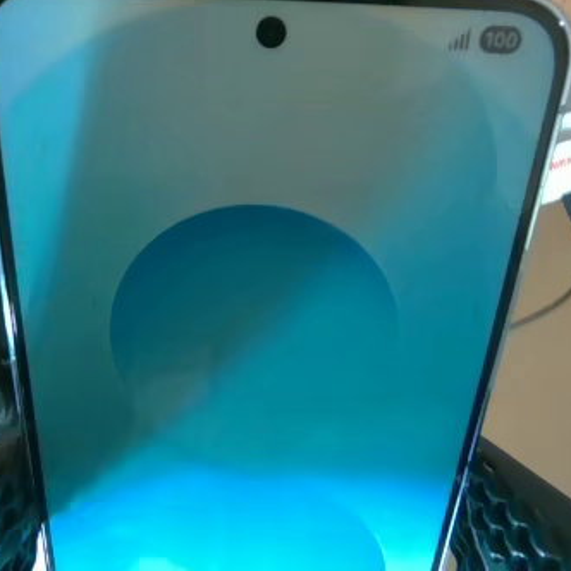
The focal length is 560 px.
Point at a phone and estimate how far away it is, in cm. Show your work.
Location: (267, 138)
Opposite edges: (1, 267), (515, 285)
Span in pixels = √((515 - 1)² + (285 - 267)²) = 514 px
Physical span ≈ 6.9 cm
Distance = focal length × physical span / span in pixels = 560 × 6.9 / 514 = 7.5 cm
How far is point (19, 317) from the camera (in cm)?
7.7
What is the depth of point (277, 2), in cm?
6.3
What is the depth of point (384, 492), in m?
0.088
